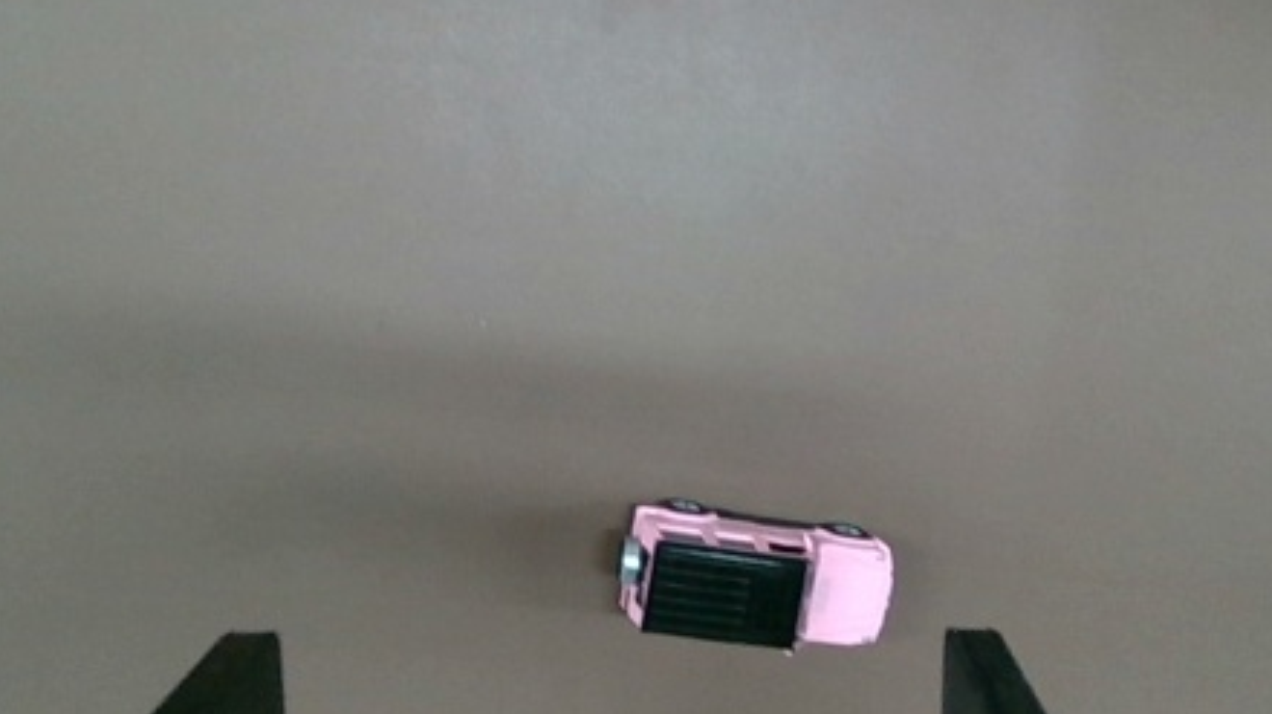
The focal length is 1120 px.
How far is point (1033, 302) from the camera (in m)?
0.556
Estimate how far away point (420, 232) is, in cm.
51.8
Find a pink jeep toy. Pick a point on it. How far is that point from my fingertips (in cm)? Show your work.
Where the fingertips would meet: pixel (615, 653), depth ≈ 16.4 cm
Pink jeep toy: pixel (712, 576), depth ≈ 49.6 cm
Ahead = object depth - fingertip depth = 49.6 - 16.4 = 33.2 cm
Right of the fingertips ≈ 2.2 cm
Down from the fingertips ≈ 9.2 cm
Straight-line distance = √(ahead² + right² + down²) = √(33.2² + 2.2² + 9.2²) = 34.5 cm
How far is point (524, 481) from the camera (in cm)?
53.0
